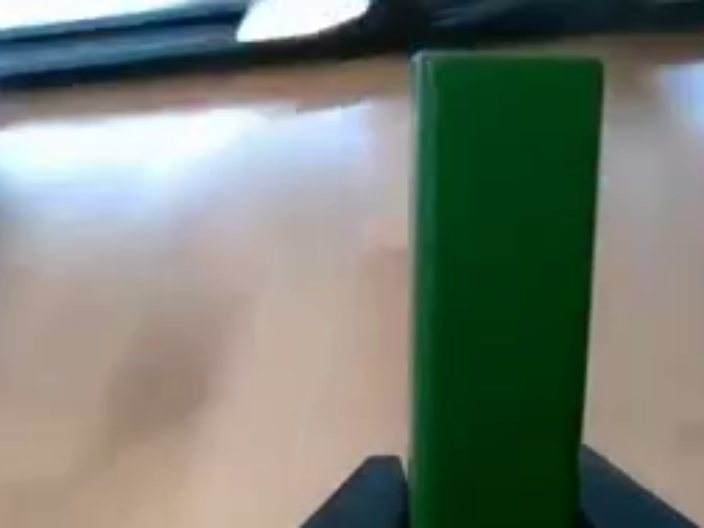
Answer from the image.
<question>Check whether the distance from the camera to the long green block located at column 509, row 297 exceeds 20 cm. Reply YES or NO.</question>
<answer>NO</answer>
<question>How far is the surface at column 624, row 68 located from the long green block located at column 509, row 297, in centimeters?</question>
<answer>approx. 47.8 cm</answer>
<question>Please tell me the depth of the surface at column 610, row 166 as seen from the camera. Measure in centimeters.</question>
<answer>approx. 44.9 cm</answer>
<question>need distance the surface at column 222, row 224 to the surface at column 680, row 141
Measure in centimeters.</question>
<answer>approx. 23.3 cm</answer>
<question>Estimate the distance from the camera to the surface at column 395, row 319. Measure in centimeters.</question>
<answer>approx. 38.6 cm</answer>
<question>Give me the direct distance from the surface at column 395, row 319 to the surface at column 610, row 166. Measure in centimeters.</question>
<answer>approx. 14.4 cm</answer>
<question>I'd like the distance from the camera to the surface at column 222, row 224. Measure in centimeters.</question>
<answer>approx. 45.6 cm</answer>
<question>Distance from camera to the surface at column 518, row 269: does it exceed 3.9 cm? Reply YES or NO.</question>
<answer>YES</answer>
